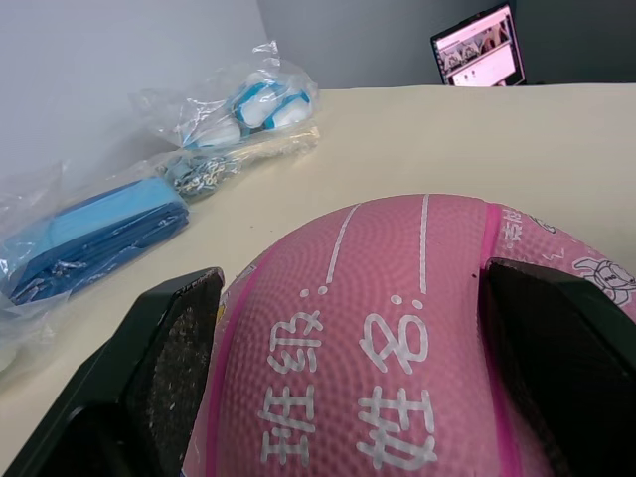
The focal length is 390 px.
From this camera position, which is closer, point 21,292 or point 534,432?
point 534,432

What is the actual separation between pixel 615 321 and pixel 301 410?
0.054 m

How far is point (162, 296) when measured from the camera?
75mm

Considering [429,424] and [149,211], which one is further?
[149,211]

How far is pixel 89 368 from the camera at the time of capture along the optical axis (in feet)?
0.200

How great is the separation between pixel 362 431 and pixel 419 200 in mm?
73

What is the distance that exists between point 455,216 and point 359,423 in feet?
0.221

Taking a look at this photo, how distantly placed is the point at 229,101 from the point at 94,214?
23.5cm

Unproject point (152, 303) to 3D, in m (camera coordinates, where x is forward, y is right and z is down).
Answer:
(0.073, -0.030, 0.013)

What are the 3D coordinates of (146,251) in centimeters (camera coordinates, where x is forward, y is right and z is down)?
(39.6, -16.9, 1.7)

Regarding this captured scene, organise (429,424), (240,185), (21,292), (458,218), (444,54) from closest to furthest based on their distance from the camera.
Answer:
1. (429,424)
2. (458,218)
3. (21,292)
4. (240,185)
5. (444,54)

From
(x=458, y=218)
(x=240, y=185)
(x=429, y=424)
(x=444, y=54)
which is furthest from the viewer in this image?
(x=444, y=54)

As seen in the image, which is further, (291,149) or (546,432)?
(291,149)

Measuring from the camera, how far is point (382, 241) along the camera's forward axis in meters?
0.096

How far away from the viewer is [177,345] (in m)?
0.073

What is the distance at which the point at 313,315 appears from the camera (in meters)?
0.079

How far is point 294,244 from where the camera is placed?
0.114 m

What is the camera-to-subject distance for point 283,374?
2.90 inches

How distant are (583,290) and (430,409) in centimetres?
3.5

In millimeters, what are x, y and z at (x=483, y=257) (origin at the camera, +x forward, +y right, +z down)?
(99, 43, 6)

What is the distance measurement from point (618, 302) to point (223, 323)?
92 millimetres

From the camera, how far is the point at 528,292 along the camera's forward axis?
3.02 inches

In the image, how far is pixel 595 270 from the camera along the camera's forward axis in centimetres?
9.6
